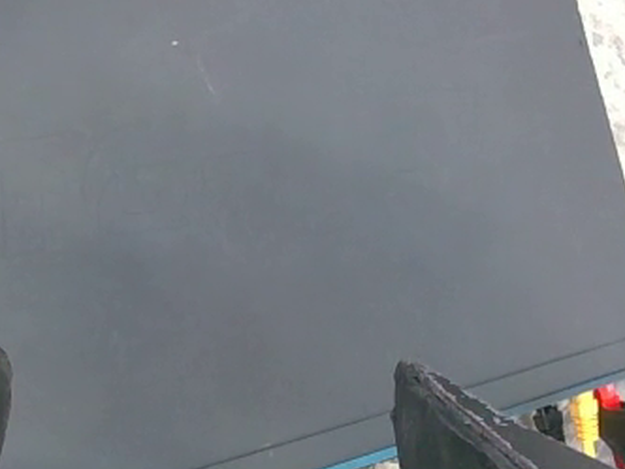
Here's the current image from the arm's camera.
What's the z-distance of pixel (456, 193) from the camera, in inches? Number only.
15.4

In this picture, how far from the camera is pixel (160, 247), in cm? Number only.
31.5

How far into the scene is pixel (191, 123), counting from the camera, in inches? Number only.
13.1

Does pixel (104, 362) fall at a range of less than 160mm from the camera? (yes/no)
no

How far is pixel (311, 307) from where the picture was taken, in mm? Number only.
341

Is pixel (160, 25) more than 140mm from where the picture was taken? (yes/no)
yes

